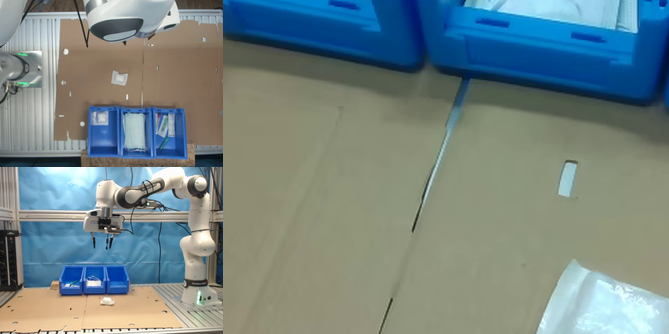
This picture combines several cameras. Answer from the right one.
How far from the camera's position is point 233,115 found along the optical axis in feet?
1.878

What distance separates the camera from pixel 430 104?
1.860 ft

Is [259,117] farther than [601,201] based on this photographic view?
Yes

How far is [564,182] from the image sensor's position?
525mm

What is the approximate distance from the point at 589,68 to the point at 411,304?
0.592 feet

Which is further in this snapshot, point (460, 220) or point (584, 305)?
point (460, 220)

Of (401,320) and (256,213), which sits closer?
(401,320)

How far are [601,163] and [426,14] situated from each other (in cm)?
14.3

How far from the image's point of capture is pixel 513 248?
1.641 feet

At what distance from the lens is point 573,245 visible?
500 millimetres

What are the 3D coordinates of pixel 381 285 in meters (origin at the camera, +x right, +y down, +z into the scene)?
(-0.037, 0.068, 0.493)

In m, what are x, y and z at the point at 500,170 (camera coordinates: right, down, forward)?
(0.035, 0.002, 0.532)

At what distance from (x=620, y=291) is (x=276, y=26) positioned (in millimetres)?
289

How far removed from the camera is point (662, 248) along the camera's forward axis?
19.45 inches

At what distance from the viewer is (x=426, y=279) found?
49.3cm

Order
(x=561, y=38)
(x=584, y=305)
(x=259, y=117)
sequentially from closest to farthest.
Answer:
(x=584, y=305) → (x=561, y=38) → (x=259, y=117)

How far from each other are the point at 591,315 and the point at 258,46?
1.023 feet

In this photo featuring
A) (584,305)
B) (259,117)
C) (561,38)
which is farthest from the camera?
(259,117)

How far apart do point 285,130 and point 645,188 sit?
0.766 ft

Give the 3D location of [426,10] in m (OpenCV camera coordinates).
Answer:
(-0.012, -0.094, 0.509)

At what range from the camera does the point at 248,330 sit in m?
0.483

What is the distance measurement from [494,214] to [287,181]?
13.2cm

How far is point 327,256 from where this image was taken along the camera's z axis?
507 mm
